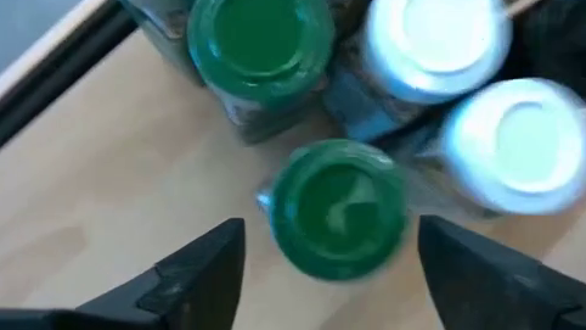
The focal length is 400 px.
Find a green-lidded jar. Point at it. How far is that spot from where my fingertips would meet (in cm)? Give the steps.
Where the fingertips would meet: at (328, 234), depth ≈ 11.0 cm
Green-lidded jar: at (338, 211), depth ≈ 11.9 cm
Ahead = object depth - fingertip depth = 11.9 - 11.0 = 0.9 cm
Right of the fingertips ≈ 0.4 cm
Down from the fingertips ≈ -0.5 cm
Distance = √(ahead² + right² + down²) = √(0.9² + 0.4² + (-0.5)²) = 1.1 cm
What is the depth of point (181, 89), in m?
0.227
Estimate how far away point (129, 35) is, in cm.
24.6
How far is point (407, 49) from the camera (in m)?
0.125
